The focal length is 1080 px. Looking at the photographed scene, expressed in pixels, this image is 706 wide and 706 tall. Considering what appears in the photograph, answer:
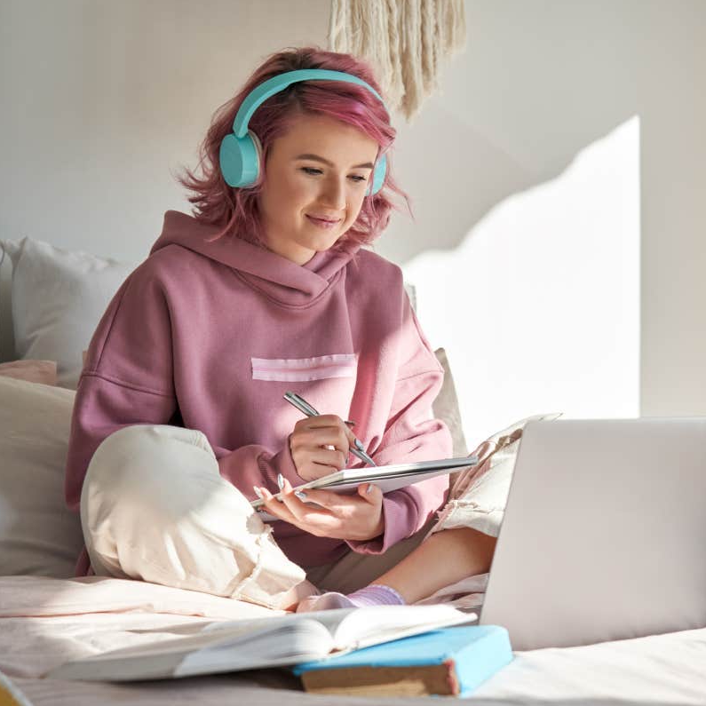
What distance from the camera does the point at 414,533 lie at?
163cm

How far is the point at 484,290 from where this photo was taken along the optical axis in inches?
116

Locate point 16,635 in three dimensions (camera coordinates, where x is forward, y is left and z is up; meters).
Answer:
(1.10, 0.34, -0.29)

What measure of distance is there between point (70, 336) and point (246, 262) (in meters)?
0.53

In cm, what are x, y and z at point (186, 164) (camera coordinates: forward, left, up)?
(259, 40, 45)

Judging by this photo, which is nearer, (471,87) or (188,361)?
(188,361)

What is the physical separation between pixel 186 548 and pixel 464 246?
1.74m

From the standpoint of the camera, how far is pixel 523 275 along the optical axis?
3000 millimetres

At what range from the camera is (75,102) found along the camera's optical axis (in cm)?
247

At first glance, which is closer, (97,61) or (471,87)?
(97,61)

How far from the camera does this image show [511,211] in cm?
297

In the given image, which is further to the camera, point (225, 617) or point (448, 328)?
point (448, 328)

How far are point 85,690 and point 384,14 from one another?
1951 millimetres

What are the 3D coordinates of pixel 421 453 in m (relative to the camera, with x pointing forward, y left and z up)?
(1.72, -0.11, -0.16)

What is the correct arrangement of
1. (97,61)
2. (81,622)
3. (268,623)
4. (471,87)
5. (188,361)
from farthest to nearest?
(471,87), (97,61), (188,361), (81,622), (268,623)

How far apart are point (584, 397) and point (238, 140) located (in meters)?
1.68

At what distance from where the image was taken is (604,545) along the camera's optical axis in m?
1.05

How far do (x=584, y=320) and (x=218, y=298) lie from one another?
1624 mm

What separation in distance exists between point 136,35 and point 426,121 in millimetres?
791

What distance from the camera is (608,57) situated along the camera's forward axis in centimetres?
310

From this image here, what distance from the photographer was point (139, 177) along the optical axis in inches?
100

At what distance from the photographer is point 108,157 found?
2.51m

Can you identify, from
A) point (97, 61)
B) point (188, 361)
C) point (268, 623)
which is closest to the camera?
point (268, 623)
